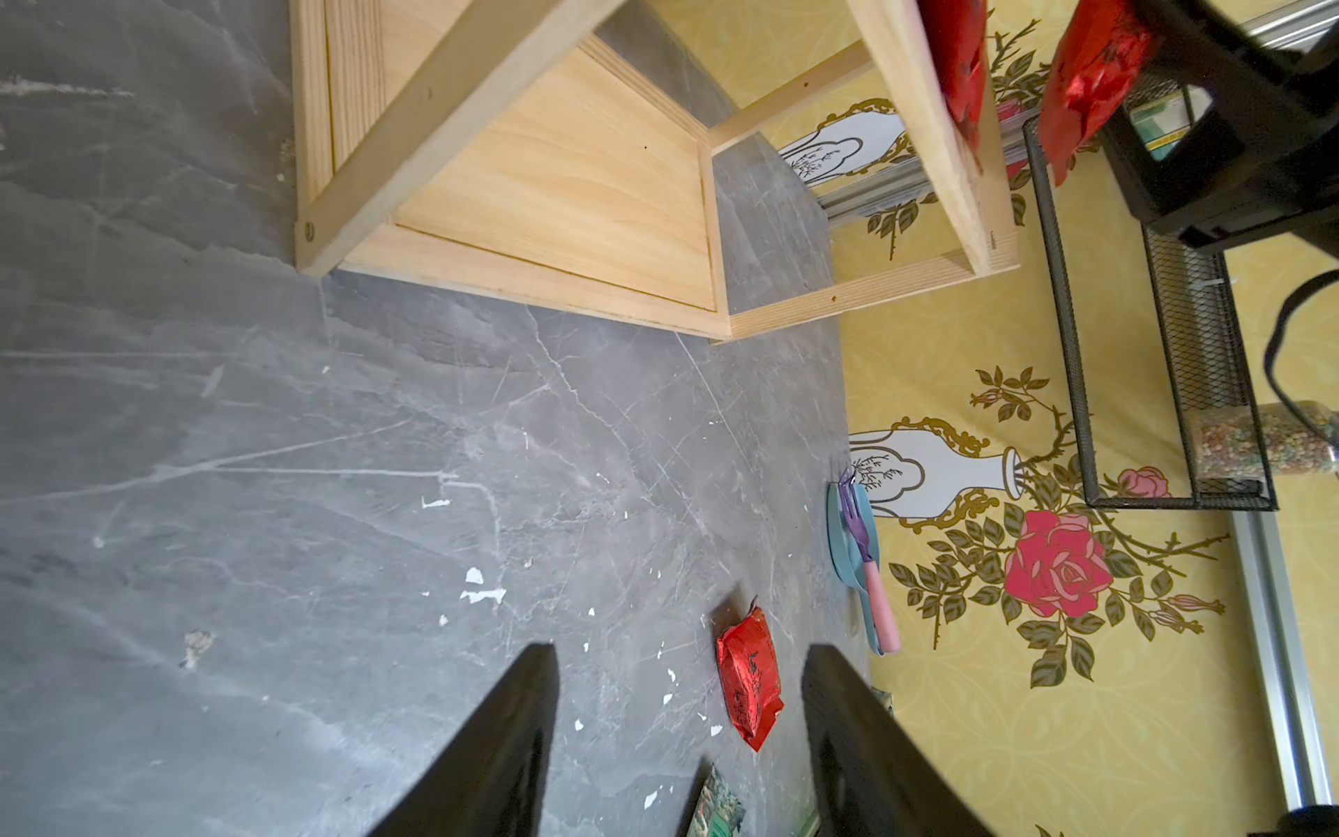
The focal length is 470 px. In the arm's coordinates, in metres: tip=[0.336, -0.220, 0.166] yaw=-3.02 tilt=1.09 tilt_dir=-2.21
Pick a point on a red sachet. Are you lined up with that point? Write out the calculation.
Red sachet: at (746, 655)
Going straight down, the gripper lands at: (360, 596)
Gap right in the image ≈ 0.271 m
Gap up in the image ≈ -0.070 m
Image right, in the arm's axes = (cos(yaw), sin(yaw)) = (cos(-3.02), sin(-3.02)) = (-0.993, -0.121)
Image up, in the arm's axes = (-sin(yaw), cos(yaw)) = (0.121, -0.993)
Move = gap right × image right + gap up × image up = 0.271 × (-0.993, -0.121) + (-0.070) × (0.121, -0.993) = (-0.278, 0.037) m
Goal = tip + move = (0.336, -0.220) + (-0.278, 0.037) = (0.058, -0.183) m
Length of the move = √((-0.278)² + 0.037²) = 0.280 m
Lined up (within 0.02 m)? 0.280 ≥ 0.02, so no
